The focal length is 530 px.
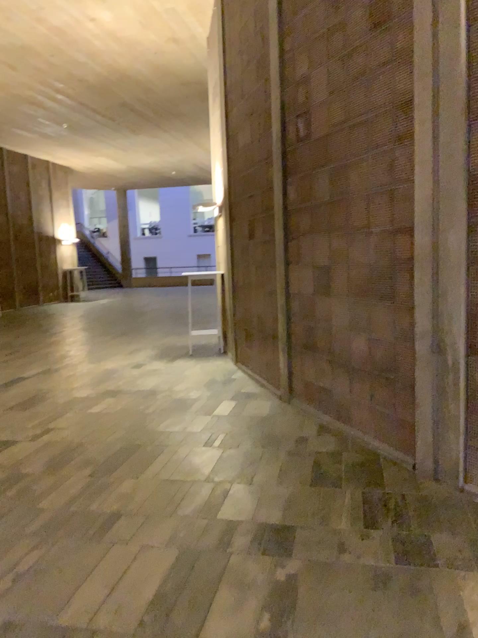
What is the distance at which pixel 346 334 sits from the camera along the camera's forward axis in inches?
161

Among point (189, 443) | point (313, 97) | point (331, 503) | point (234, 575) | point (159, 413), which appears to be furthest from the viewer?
point (159, 413)

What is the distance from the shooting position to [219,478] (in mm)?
3389

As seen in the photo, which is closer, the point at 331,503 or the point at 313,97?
the point at 331,503

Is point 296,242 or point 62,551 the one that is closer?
point 62,551

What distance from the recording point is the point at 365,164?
3688 mm

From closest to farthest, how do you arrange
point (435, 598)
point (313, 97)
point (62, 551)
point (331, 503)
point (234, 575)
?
1. point (435, 598)
2. point (234, 575)
3. point (62, 551)
4. point (331, 503)
5. point (313, 97)

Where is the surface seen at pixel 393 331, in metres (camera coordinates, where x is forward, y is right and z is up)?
(3.55, 1.04, -0.13)

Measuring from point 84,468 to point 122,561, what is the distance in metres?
1.23

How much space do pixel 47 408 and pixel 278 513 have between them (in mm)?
2905

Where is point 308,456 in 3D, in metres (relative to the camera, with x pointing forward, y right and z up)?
(3.71, 0.49, -1.01)

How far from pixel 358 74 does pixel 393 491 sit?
2.76 meters

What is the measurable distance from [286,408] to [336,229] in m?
1.71

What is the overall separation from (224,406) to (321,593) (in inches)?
109

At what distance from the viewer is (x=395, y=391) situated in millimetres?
3574

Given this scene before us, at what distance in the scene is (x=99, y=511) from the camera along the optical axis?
9.92 feet

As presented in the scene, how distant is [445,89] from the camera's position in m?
2.94

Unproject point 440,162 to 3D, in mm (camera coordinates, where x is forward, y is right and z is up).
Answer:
(3035, 1160, 857)

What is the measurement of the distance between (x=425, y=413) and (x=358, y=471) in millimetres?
576

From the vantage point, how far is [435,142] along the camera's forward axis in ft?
9.95

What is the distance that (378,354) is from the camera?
12.2ft

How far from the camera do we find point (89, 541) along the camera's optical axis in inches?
107

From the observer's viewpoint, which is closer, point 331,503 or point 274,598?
point 274,598
